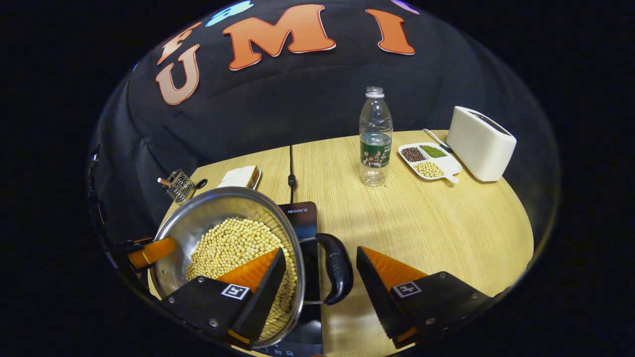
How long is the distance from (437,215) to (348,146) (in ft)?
1.12

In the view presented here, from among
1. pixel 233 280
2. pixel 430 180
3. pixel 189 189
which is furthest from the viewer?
pixel 189 189

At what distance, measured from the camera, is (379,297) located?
0.07 m

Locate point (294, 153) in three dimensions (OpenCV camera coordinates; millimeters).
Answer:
(-70, -103, 493)

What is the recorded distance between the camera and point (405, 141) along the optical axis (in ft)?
1.47

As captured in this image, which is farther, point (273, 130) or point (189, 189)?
point (273, 130)

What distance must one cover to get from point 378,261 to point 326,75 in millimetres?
556

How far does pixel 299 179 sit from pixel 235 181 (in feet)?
0.53

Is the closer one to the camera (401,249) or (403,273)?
(403,273)

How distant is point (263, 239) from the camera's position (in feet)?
0.59

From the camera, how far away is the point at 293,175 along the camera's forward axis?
0.38 meters

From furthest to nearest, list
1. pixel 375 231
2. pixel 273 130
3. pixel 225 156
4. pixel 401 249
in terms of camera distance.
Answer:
pixel 225 156
pixel 273 130
pixel 375 231
pixel 401 249

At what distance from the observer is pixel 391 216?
10.36 inches

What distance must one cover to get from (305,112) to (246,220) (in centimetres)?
45.6

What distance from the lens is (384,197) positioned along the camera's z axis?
30.2cm

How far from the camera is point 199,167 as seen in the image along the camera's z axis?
56.4 cm

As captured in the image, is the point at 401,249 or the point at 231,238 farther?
the point at 401,249

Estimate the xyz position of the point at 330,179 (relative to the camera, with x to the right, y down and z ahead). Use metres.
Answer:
(0.031, -0.009, 0.374)

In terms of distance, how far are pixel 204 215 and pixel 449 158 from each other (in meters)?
0.57

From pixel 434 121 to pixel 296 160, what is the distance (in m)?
0.65

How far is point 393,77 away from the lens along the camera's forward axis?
1.326 ft

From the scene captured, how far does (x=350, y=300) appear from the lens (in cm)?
15.9

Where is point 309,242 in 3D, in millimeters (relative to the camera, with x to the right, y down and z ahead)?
(-9, 89, 194)
